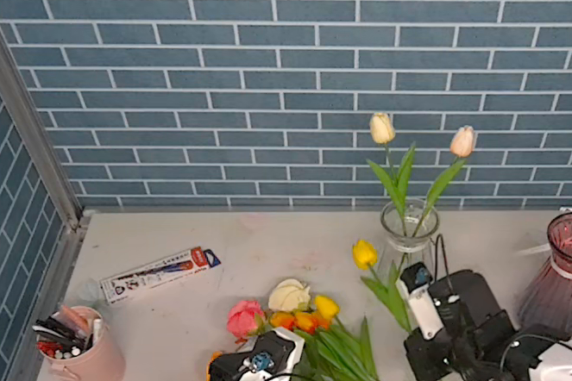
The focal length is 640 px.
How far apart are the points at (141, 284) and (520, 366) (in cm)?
71.3
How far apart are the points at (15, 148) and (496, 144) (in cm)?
83.8
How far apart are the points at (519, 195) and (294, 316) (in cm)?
53.6
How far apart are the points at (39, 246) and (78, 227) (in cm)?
9.2
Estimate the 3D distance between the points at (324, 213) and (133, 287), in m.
0.39
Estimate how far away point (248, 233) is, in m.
1.21
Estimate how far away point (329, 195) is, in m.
1.25
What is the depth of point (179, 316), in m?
1.08
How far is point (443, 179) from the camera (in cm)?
96.9
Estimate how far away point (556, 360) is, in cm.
61.9
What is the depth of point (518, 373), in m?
0.64
